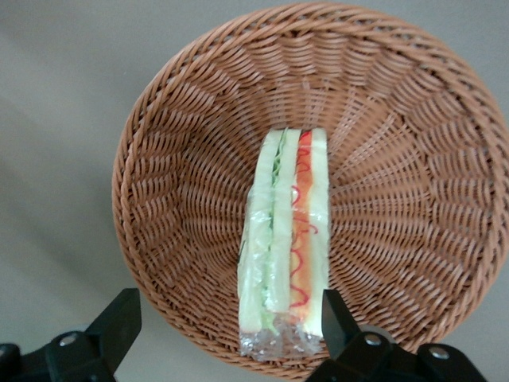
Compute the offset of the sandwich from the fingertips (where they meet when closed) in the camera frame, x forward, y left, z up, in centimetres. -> (2.0, -2.9, 2.2)
